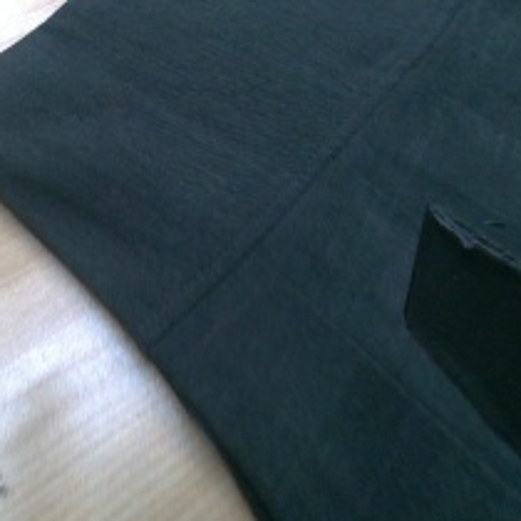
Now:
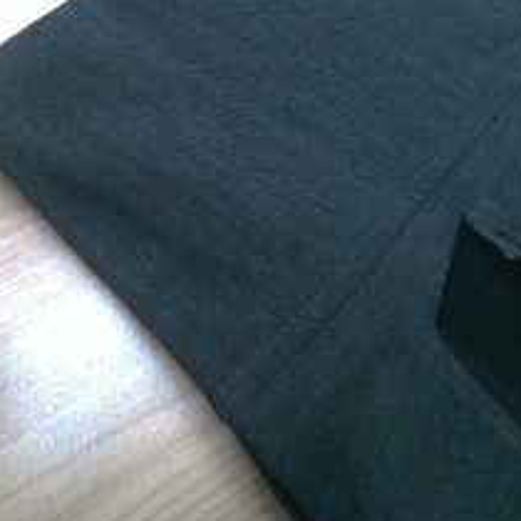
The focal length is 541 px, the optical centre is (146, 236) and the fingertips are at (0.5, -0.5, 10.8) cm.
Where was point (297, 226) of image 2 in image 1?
[206, 205]
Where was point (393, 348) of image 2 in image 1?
[279, 295]
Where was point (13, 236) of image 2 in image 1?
out of view
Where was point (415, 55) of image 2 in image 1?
[309, 66]
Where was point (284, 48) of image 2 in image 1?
[202, 66]
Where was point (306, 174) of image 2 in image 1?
[216, 165]
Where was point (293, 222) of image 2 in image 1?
[203, 202]
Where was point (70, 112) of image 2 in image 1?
[26, 125]
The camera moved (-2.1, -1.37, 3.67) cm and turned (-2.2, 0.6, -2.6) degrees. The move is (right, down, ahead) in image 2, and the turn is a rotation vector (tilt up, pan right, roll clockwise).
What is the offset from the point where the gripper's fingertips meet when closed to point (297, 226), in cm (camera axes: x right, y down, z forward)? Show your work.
Same point in image 1: (206, 205)
Lens distortion: small
Without the rotation = (206, 205) rotated by (2.2, -0.6, 2.6) degrees = (202, 187)
Shift in x = 202 − 297 = -95 px
Pixels from centre = 202 − 146 = 56 px
Depth = (focal length × move right − pixels from centre × move ahead) / shift = (541 × (-2.1) − 56 × 3.67) / (-95) = (-1136.1 − 205.52) / (-95) = -1341.62 / (-95) = 14.1 cm
Right of the camera = (x − centre x) × depth / focal length = (297 − 146) × 14.1 / 541 = 3.9 cm
Down from the camera = (y − centre y) × depth / focal length = (226 − 236) × 14.1 / 541 = -0.3 cm
Offset = (right, down, depth) − fingertips = (3.9, -0.3, 14.1) − (0.5, -0.5, 10.8) = (3.4, 0.2, 3.3) cm
Between the fingers? no
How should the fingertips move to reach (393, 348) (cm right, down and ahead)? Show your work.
Same point in image 1: (279, 295)
Lens distortion: small
Without the rotation = (279, 295) rotated by (2.2, -0.6, 2.6) degrees = (270, 280)
Shift in x = 270 − 393 = -123 px
Pixels from centre = 270 − 146 = 124 px
Depth = (focal length × move right − pixels from centre × move ahead) / shift = (541 × (-2.1) − 124 × 3.67) / (-123) = (-1136.1 − 455.08) / (-123) = -1591.18 / (-123) = 12.9 cm
Right of the camera = (x − centre x) × depth / focal length = (393 − 146) × 12.9 / 541 = 5.9 cm
Down from the camera = (y − centre y) × depth / focal length = (348 − 236) × 12.9 / 541 = 2.7 cm
Offset = (right, down, depth) − fingertips = (5.9, 2.7, 12.9) − (0.5, -0.5, 10.8) = (5.4, 3.2, 2.1) cm
Between the fingers? no
